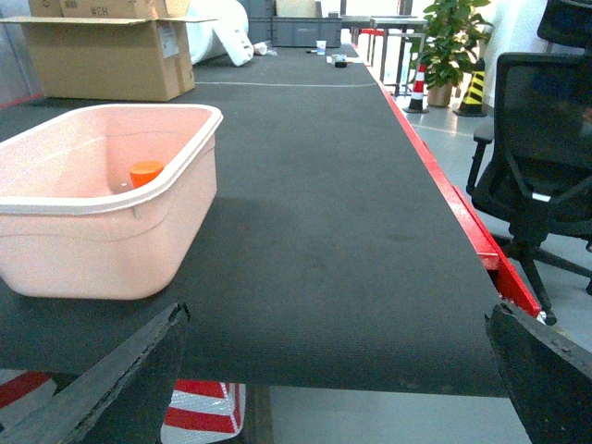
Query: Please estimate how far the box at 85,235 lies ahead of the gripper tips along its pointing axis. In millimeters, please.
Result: 221 millimeters
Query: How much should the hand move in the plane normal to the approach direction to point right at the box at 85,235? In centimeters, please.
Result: left by 21.5 centimeters / down by 10.9 centimeters
